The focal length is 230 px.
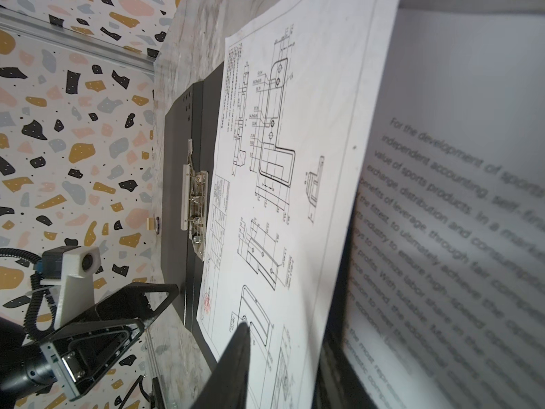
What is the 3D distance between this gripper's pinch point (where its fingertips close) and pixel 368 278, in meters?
0.043

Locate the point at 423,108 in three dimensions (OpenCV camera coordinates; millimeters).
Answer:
(55, -33, 80)

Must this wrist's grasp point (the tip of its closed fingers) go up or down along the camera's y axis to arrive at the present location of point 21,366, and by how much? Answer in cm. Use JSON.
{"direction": "down", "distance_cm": 12.5}

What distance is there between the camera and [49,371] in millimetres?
281

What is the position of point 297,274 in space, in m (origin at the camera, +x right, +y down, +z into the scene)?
(0.015, 0.038, 0.133)

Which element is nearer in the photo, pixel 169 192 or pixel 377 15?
pixel 377 15

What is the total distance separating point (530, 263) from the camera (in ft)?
0.191

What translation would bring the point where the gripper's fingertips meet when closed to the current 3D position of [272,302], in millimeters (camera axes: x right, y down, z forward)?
(-3, 12, 60)

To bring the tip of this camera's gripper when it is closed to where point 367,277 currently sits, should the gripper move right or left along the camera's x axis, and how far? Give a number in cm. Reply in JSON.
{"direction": "right", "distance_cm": 3.8}

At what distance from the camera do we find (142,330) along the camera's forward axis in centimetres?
25.6

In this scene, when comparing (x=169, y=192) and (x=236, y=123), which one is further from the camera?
(x=169, y=192)

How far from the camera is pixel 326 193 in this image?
0.373 feet

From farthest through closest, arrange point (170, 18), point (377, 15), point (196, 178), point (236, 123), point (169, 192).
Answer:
1. point (170, 18)
2. point (169, 192)
3. point (196, 178)
4. point (236, 123)
5. point (377, 15)

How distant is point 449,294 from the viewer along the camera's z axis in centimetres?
7.4

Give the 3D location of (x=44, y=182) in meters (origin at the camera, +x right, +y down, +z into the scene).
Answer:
(-0.561, -0.052, 0.591)

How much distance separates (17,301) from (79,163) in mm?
343

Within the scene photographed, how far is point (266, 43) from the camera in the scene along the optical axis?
16.2 cm

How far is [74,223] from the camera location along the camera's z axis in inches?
24.78

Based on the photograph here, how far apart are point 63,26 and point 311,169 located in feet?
2.470

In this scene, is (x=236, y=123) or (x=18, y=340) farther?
(x=18, y=340)

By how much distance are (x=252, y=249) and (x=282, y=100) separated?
0.102 metres

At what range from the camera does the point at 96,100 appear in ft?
2.053

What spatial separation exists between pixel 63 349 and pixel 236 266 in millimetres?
203

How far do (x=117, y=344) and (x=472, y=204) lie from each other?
333 millimetres

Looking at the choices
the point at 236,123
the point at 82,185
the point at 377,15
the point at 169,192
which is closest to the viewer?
the point at 377,15

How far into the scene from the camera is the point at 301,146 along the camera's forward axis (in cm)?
12.9

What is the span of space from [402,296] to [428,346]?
0.054 feet
